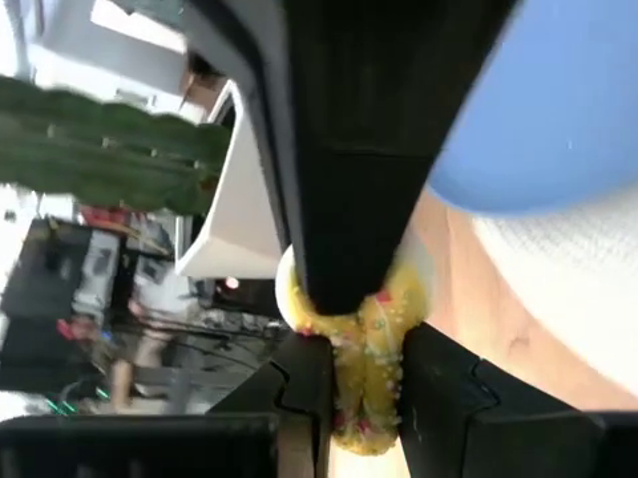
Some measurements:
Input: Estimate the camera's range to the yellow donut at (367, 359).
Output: About 8.4 centimetres
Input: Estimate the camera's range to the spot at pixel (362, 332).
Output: About 8.5 centimetres
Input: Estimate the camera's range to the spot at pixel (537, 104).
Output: About 22.6 centimetres
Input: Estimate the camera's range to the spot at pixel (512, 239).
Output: About 22.9 centimetres
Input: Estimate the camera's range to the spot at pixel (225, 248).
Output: About 26.3 centimetres
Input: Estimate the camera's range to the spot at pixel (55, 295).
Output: About 243.0 centimetres
